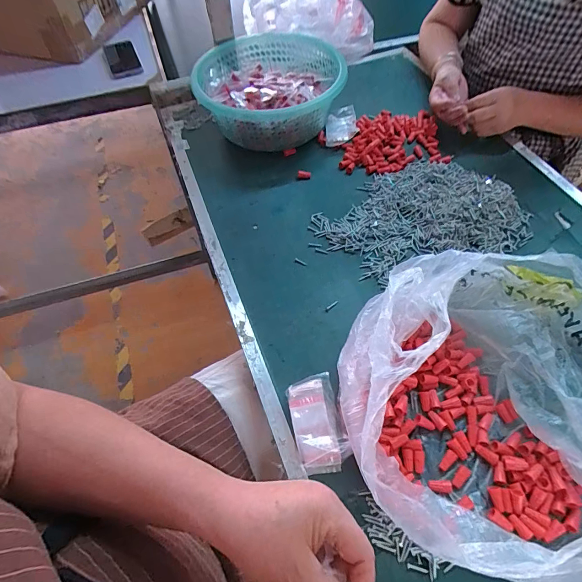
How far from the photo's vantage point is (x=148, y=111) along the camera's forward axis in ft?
5.93

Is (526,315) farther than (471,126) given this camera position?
No

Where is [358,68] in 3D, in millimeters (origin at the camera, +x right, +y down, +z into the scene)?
(156, -518, 851)

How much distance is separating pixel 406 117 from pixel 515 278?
42.9cm

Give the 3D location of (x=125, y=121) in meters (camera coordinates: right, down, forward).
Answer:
(-0.877, -0.899, 1.929)

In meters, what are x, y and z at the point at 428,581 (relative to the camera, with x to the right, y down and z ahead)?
(0.129, 0.273, 0.344)

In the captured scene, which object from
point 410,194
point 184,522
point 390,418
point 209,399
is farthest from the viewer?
point 410,194

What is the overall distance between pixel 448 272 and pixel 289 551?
319mm

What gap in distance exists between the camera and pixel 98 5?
35.34 inches

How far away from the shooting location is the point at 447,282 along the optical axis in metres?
0.42

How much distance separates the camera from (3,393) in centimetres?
26.7

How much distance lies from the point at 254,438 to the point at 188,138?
59.9cm

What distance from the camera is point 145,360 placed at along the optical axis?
1371 millimetres

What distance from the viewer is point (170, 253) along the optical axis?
1.49 meters

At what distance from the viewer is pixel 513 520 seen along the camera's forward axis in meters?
0.36

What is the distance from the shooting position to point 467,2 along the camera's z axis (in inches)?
30.24

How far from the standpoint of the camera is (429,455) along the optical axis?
1.304 ft

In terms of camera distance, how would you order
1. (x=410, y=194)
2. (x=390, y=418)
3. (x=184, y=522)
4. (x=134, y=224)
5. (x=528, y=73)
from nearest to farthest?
(x=184, y=522)
(x=390, y=418)
(x=410, y=194)
(x=528, y=73)
(x=134, y=224)

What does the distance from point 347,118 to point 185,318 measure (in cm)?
98.4

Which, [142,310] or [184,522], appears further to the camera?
[142,310]

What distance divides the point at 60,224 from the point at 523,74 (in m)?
1.77

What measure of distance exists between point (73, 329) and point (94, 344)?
0.322 feet

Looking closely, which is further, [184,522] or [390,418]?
[390,418]
